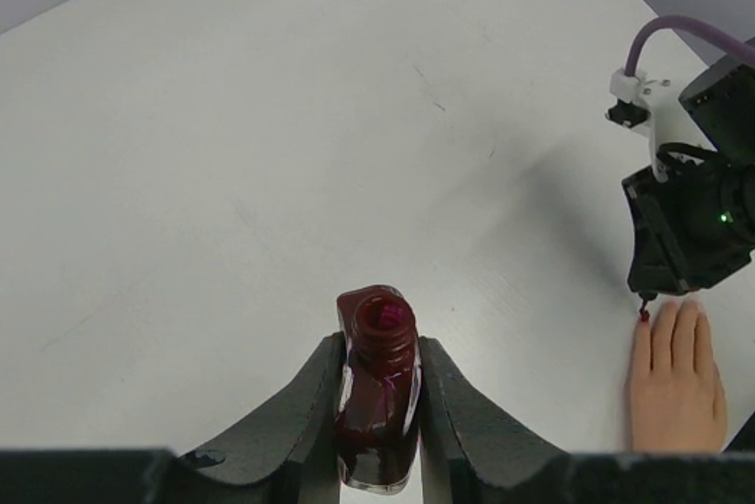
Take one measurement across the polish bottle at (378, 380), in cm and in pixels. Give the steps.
True size ≈ 4.6 cm
Endpoints: (377, 492), (380, 285)
Size in the image = √((380 − 377)² + (492 − 285)²) = 207 px
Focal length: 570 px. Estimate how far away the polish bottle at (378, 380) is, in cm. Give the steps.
Depth = focal length × true size / size in the image = 570 × 4.6 / 207 = 12.7 cm
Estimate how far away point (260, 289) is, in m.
0.47
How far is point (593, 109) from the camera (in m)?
0.58
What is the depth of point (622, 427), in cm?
50.1
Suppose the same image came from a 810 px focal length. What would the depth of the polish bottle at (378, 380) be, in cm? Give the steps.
Depth = focal length × true size / size in the image = 810 × 4.6 / 207 = 18.0 cm
